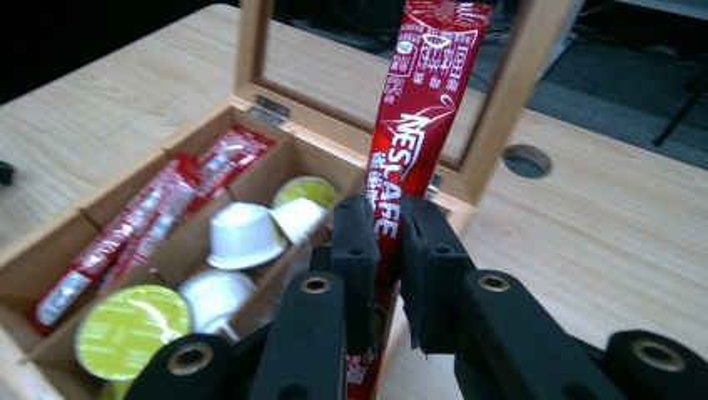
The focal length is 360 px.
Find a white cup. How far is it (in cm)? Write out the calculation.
Location: (249, 244)
Endpoints: (211, 235), (281, 235)
Size in the image = 281 - 211 = 70 px
Physical size ≈ 4.5 cm
Distance from the camera = focal length · physical size / size in the image = 360 · 4.5 / 70 = 23.1 cm
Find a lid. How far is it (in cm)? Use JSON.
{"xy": [259, 74], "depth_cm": 30.8}
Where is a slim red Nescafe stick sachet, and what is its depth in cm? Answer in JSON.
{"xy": [443, 25], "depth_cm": 9.2}
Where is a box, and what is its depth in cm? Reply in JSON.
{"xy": [321, 149], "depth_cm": 27.7}
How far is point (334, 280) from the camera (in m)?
0.07
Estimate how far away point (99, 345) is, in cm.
18.6
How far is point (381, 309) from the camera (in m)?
0.09
